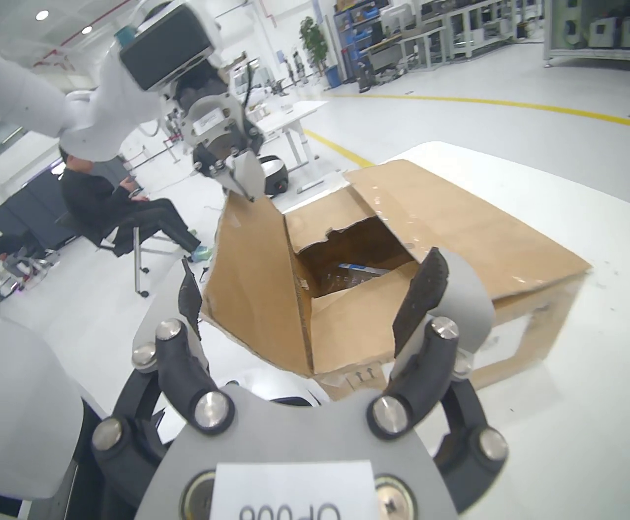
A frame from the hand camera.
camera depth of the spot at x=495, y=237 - 8.3 inches
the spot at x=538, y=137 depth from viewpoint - 58.4 inches
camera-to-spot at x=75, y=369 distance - 61.3 inches
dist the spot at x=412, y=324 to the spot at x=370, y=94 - 185.9 inches
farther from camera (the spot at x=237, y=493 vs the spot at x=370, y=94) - The spot at x=370, y=94
